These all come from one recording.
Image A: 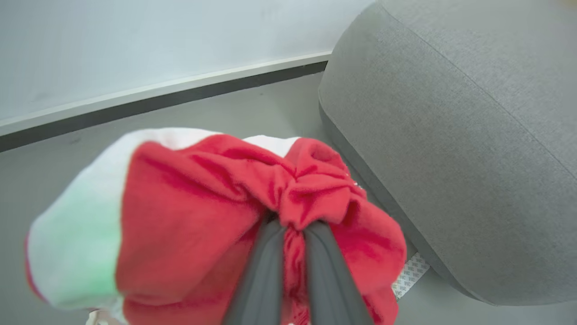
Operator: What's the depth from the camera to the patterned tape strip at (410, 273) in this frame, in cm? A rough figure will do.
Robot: The depth is 48 centimetres.
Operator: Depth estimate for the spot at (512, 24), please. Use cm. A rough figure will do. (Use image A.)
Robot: The depth is 33 centimetres.
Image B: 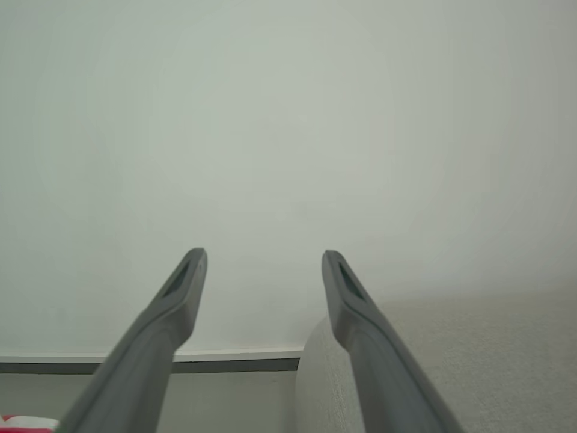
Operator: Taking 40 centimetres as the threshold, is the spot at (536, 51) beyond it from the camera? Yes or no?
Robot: Yes.
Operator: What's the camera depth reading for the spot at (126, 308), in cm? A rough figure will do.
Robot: Around 69 centimetres.
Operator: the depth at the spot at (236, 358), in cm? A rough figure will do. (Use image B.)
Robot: It's roughly 73 centimetres from the lens.
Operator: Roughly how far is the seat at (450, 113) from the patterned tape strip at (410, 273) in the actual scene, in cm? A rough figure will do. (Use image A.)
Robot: Looks like 36 centimetres.
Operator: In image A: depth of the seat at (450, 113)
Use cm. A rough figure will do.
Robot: Approximately 30 centimetres.
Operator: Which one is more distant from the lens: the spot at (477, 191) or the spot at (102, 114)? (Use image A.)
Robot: That would be the spot at (102, 114).
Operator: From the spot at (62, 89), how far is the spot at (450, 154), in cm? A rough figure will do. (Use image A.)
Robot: About 70 centimetres.
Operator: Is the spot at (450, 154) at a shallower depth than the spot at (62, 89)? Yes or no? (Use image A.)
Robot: Yes.
